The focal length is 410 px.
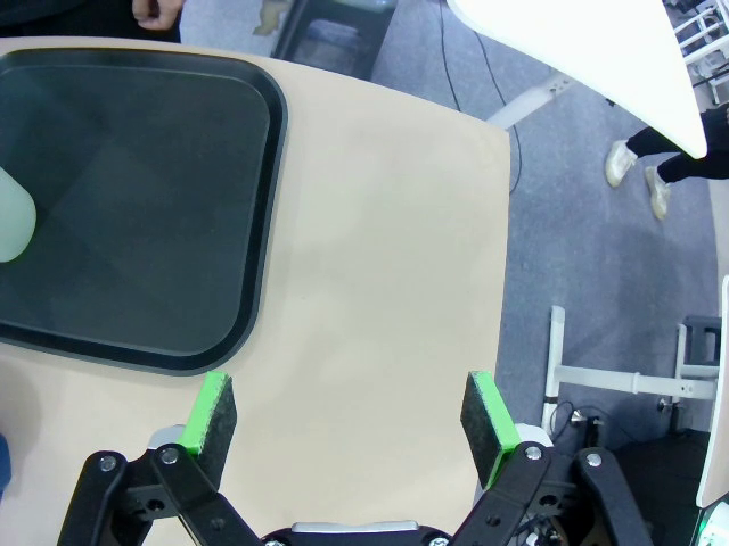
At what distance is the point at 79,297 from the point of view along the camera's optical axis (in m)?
0.27

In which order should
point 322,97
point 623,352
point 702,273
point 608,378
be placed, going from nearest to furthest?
1. point 322,97
2. point 608,378
3. point 623,352
4. point 702,273

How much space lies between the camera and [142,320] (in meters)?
0.28

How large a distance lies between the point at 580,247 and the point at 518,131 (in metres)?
0.50

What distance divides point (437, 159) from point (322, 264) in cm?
15.0

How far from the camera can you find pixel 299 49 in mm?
1115

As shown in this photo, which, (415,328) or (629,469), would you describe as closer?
(415,328)

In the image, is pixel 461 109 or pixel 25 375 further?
pixel 461 109

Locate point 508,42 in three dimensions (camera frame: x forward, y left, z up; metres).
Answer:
(0.427, -0.177, 0.300)

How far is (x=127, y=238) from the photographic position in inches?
11.20

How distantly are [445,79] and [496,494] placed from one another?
1.52 m

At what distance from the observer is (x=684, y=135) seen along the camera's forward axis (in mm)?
535

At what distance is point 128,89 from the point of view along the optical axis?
0.29 metres

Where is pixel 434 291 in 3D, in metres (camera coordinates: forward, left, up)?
(0.361, -0.060, -0.007)

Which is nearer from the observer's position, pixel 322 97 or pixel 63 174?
pixel 63 174

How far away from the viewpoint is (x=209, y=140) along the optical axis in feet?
1.01

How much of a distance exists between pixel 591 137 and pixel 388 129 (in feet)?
5.15

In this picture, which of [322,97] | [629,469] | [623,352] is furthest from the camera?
[623,352]

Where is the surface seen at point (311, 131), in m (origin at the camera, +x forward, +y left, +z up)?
(0.339, 0.048, 0.133)

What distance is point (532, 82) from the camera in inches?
57.96

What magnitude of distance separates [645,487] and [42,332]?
164.8 centimetres

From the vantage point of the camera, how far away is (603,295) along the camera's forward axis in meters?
1.44

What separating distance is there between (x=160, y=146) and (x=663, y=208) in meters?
2.03
